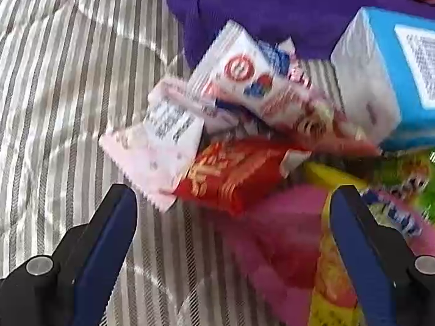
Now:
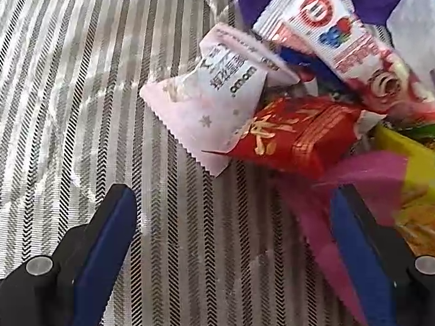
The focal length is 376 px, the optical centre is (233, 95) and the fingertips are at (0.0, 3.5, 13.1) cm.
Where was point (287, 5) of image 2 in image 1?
[215, 63]
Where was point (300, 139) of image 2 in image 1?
[225, 183]
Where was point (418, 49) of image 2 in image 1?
[355, 83]
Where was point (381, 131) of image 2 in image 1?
[308, 168]
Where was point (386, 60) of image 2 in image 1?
[309, 106]
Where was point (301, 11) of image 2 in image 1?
[226, 70]
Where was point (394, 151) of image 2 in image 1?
[319, 186]
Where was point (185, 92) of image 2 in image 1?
[135, 142]
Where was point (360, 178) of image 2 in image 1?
[286, 212]
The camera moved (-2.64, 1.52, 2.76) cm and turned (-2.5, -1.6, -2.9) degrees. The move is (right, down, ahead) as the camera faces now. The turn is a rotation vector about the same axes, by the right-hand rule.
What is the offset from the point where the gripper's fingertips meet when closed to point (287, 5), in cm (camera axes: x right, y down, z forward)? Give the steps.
Same point in image 1: (215, 63)
Lens distortion: small
Without the rotation = (215, 63) rotated by (2.5, 1.6, 2.9) degrees = (228, 46)
Disparity in x = 228 - 287 = -59 px
Pixels from centre = 228 - 233 = -5 px
Depth = (focal length * move right - pixels from centre * move ahead) / disparity = (376 * (-2.64) - (-5) * 2.76) / (-59) = (-992.64 - (-13.8)) / (-59) = -978.84 / (-59) = 16.6 cm
Right of the camera: about 2.5 cm
Down from the camera: about -4.1 cm
From the fingertips = (right, down, depth) - fingertips = (2.5, -4.1, 16.6) - (0.0, 3.5, 13.1) = (2.5, -7.6, 3.5) cm
Between the fingers? no
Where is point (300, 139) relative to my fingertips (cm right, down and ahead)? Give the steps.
Same point in image 1: (225, 183)
Lens distortion: small
Without the rotation = (225, 183) rotated by (2.5, 1.6, 2.9) degrees = (232, 166)
Disparity in x = 232 - 300 = -68 px
Pixels from centre = 232 - 233 = -1 px
Depth = (focal length * move right - pixels from centre * move ahead) / disparity = (376 * (-2.64) - (-1) * 2.76) / (-68) = (-992.64 - (-2.76)) / (-68) = -989.88 / (-68) = 14.6 cm
Right of the camera = (x - centre x) * depth / focal length = (300 - 233) * 14.6 / 376 = 2.6 cm
Down from the camera = (y - centre y) * depth / focal length = (139 - 95) * 14.6 / 376 = 1.7 cm
From the fingertips = (right, down, depth) - fingertips = (2.6, 1.7, 14.6) - (0.0, 3.5, 13.1) = (2.6, -1.8, 1.5) cm
Between the fingers? no
